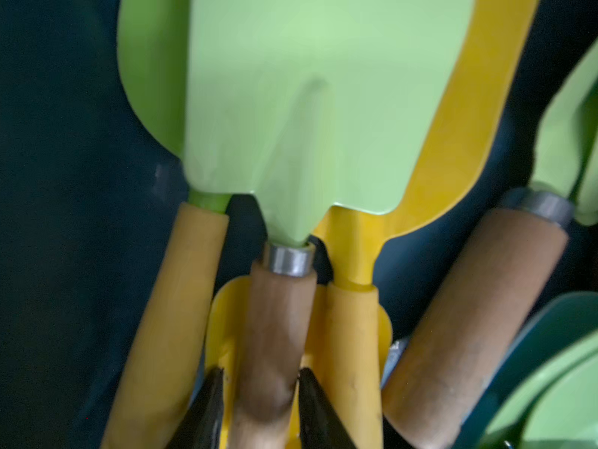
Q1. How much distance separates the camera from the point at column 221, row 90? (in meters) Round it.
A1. Roughly 0.06m from the viewpoint.

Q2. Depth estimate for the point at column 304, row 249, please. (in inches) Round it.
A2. It's roughly 3in from the lens.

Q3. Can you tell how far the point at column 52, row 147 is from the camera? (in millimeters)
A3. 73mm from the camera.

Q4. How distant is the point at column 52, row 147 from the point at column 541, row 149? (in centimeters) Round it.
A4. Estimated: 16cm.

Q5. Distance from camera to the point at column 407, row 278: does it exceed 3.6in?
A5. yes

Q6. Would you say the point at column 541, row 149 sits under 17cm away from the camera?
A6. yes

